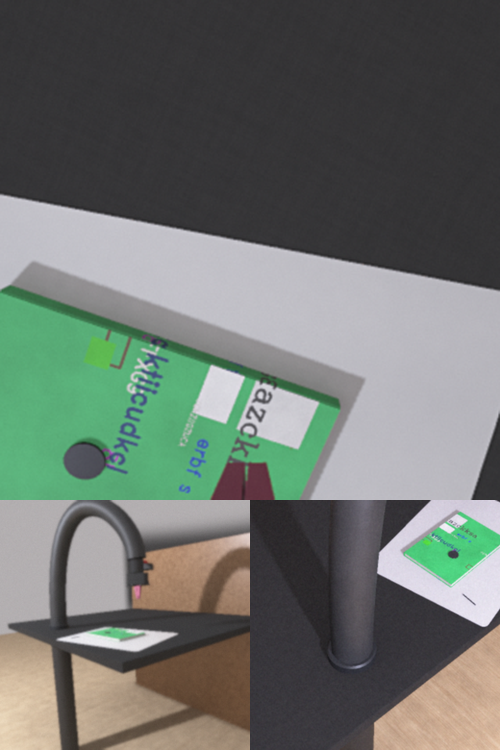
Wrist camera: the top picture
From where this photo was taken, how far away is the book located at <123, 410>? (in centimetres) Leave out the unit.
26.0
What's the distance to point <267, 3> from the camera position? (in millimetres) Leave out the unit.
222
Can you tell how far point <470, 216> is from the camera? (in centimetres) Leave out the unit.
23.8
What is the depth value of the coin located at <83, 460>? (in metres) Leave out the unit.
0.265
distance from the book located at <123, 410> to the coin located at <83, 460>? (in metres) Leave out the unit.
0.037
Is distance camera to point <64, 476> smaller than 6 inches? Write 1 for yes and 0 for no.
0
